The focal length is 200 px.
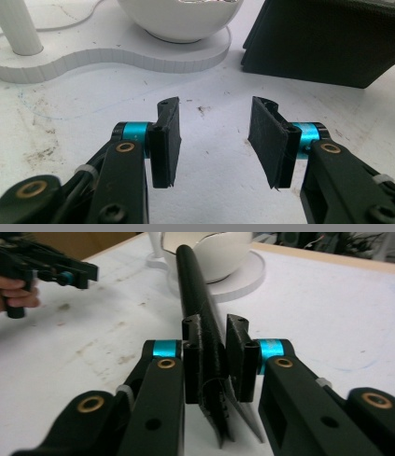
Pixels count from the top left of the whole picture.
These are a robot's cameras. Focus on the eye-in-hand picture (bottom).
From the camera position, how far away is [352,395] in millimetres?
61

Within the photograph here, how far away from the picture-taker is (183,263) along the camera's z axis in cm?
22.0

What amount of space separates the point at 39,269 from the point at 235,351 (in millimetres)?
282

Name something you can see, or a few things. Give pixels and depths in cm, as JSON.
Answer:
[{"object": "flat black case", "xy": [198, 302], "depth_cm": 16.4}]

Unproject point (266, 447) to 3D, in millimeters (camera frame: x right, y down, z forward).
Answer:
(54, 80, 155)

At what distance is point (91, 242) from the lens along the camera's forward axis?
1.682m

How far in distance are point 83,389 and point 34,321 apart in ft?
0.702

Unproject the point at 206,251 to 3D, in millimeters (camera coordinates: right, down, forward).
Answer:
(11, -115, 254)

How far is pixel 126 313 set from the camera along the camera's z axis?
1.039 ft

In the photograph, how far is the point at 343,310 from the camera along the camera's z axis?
245 millimetres

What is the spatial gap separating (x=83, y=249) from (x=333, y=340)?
1.975 m

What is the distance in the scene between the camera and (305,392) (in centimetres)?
6.0

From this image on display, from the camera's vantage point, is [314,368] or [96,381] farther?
[96,381]

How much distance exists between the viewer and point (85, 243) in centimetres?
165.6

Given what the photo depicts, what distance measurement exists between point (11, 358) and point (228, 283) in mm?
330

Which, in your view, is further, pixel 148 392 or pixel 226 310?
pixel 226 310

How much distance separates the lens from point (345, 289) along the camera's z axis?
0.892 feet

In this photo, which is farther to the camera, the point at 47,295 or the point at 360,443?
the point at 47,295
